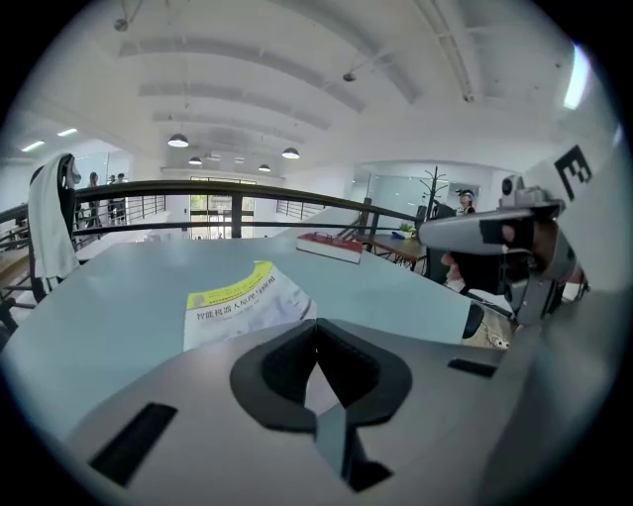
> Compute the depth of the spot at pixel x=180, y=259 in camera coordinates. (Unit: metres) Digits only.
0.39
> Is the spot at pixel x=210, y=139 set back farther from the camera than the spot at pixel x=372, y=129?
yes
> Which would the camera see as farther away: the spot at pixel x=339, y=151 or the spot at pixel x=300, y=137?
spot at pixel x=300, y=137
